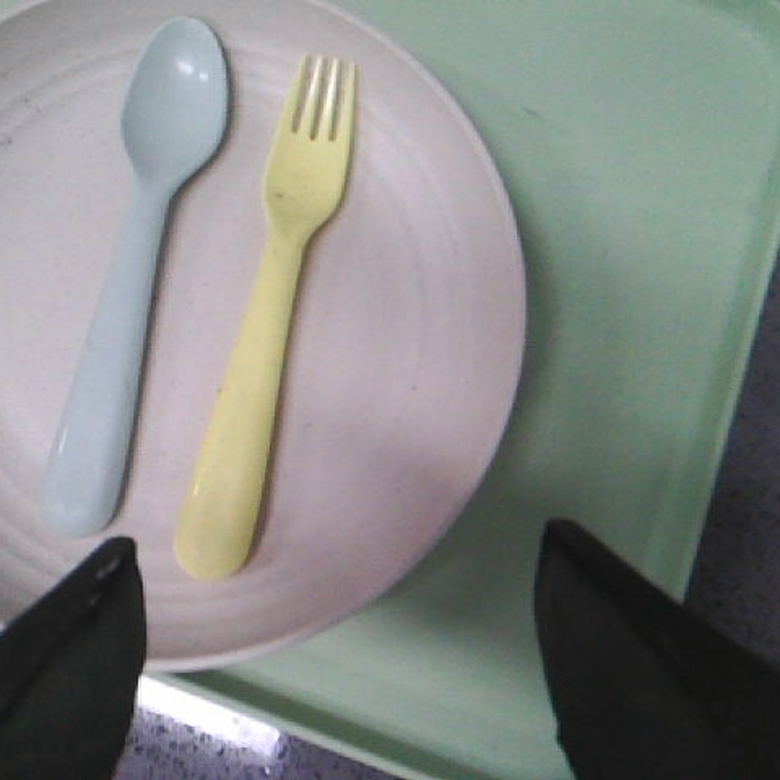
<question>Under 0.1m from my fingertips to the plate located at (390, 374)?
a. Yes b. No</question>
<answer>b. No</answer>
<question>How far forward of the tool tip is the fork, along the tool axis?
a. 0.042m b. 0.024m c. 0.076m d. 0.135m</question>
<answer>d. 0.135m</answer>
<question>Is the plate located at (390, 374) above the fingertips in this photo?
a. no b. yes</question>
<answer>b. yes</answer>
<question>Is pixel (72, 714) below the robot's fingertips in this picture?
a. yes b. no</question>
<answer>a. yes</answer>
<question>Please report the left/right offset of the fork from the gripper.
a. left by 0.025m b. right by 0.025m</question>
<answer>a. left by 0.025m</answer>
